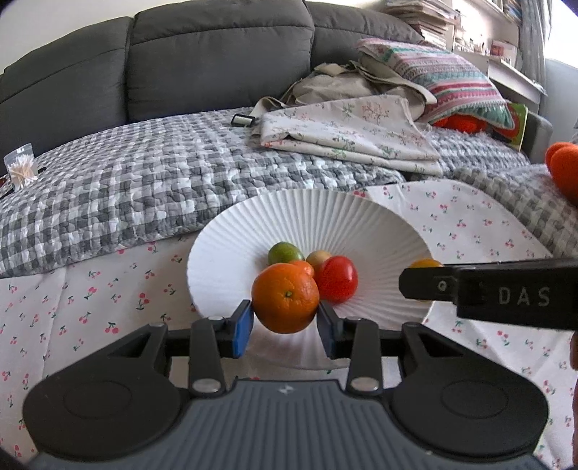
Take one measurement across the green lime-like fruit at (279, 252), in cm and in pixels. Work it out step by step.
True size ≈ 2.9 cm
Opposite edges: (268, 254), (299, 249)
Size in pixels = √((299 − 268)² + (254 − 249)²) = 31 px
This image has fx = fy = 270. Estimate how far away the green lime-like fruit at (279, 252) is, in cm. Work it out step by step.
Depth = focal length × true size ÷ size in pixels = 270 × 2.9 ÷ 31 = 25.3 cm
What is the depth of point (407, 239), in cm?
24.6
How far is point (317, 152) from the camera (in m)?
0.37
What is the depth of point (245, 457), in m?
0.04
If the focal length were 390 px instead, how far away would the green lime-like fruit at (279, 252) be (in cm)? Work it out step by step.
Depth = focal length × true size ÷ size in pixels = 390 × 2.9 ÷ 31 = 36.5 cm
